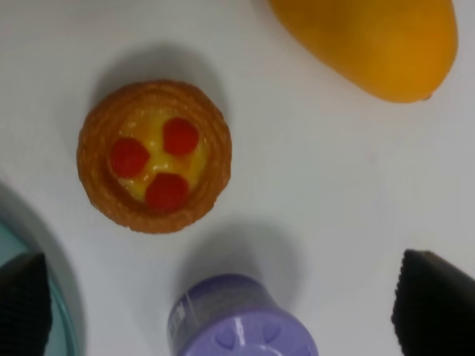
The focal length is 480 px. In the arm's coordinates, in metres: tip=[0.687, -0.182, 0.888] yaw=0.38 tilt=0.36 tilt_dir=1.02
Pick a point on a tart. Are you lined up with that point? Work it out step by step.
Tart: pixel (153, 155)
Where the gripper would land: (158, 194)
Gap right in the picture ≈ -0.001 m
Gap up in the picture ≈ 0.018 m
Picture right, in the arm's axes = (cos(yaw), sin(yaw)) = (cos(0.38), sin(0.38)) = (0.929, 0.371)
Picture up, in the arm's axes = (-sin(yaw), cos(yaw)) = (-0.371, 0.929)
Move = gap right × picture right + gap up × picture up = -0.001 × (0.929, 0.371) + 0.018 × (-0.371, 0.929) = (-0.008, 0.016) m
Goal = tip + move = (0.687, -0.182) + (-0.008, 0.016) = (0.679, -0.166) m
Distance to move = √((-0.008)² + 0.016²) = 0.018 m
Lined up (within 0.02 m)? 0.018 < 0.02, so yes
